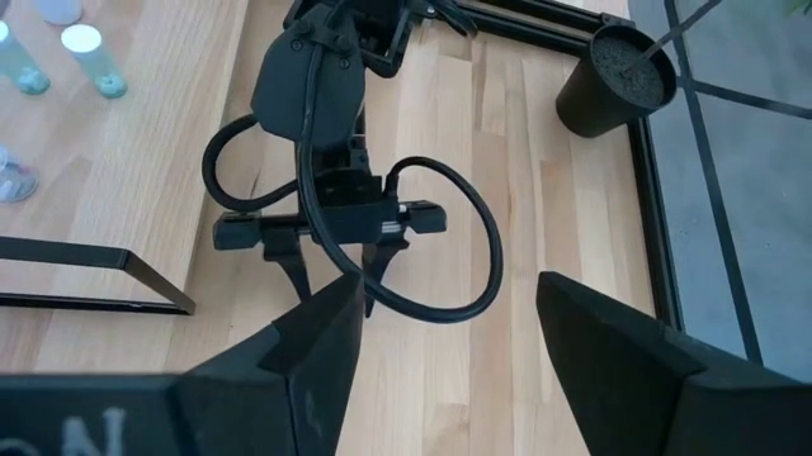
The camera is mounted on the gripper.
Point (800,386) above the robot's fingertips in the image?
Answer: no
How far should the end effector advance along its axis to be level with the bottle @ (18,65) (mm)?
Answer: 250
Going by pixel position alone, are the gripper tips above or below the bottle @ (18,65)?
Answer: below
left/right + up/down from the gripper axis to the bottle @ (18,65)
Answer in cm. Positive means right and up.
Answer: [-32.4, 6.3]
